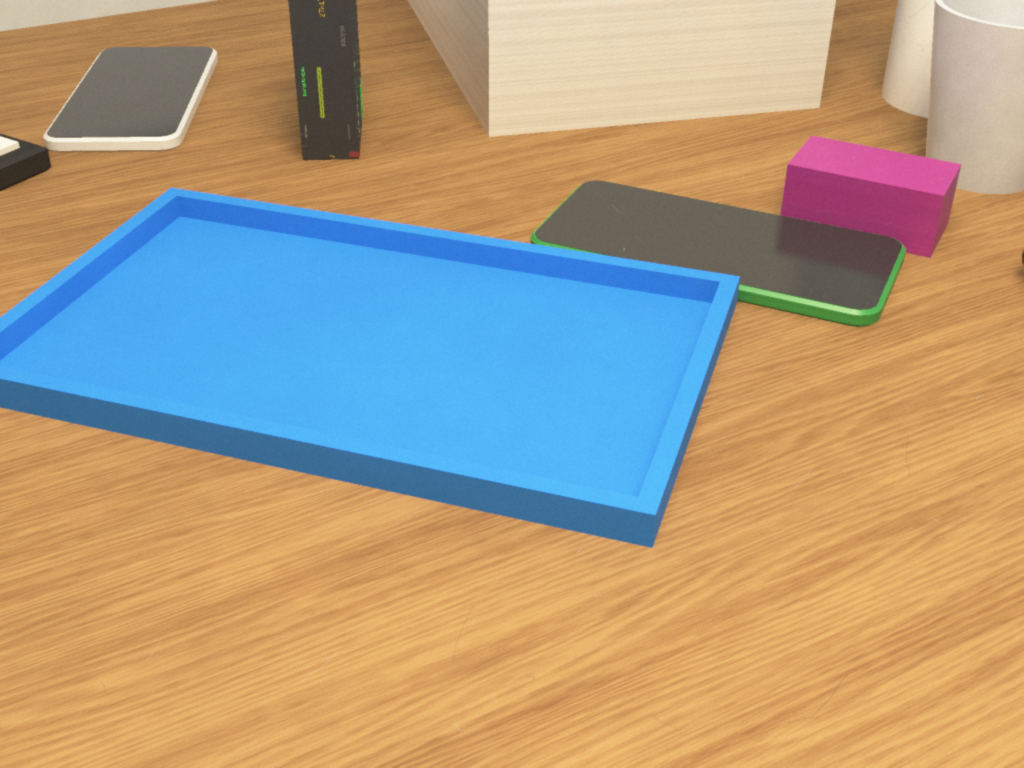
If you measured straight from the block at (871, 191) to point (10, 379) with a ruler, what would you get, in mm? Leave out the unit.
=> 379
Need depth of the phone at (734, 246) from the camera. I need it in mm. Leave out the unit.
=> 564
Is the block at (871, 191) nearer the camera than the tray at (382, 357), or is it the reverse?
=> tray
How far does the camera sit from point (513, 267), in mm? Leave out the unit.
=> 553
